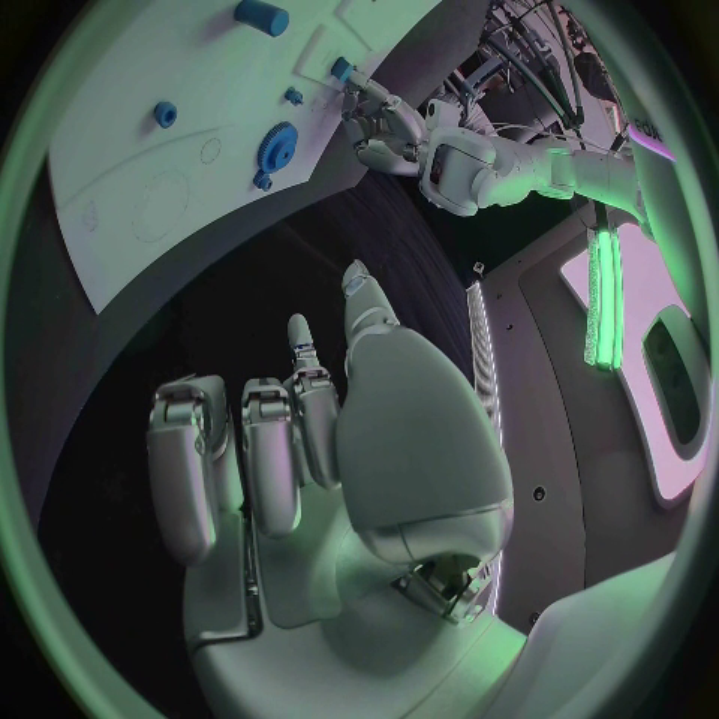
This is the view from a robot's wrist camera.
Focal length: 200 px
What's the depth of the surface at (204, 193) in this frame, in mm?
159 mm.
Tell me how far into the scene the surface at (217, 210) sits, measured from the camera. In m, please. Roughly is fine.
0.20 m.
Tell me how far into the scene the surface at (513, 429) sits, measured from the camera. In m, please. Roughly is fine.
1.13 m.
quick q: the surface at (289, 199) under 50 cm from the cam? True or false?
True.
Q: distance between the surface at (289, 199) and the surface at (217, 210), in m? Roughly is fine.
0.21 m.
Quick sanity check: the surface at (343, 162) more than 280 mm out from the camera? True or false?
True.
